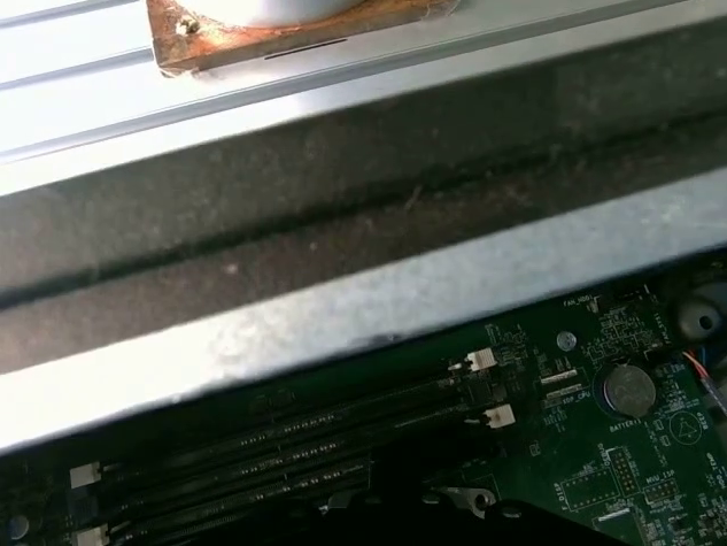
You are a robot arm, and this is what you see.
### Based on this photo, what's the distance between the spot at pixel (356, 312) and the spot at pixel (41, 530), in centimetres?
about 19.6 centimetres

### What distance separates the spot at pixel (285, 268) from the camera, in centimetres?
about 3.4 centimetres

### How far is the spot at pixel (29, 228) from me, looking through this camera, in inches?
about 1.3 inches

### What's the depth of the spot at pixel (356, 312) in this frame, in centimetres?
about 3.4 centimetres

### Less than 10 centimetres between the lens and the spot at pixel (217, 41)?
no

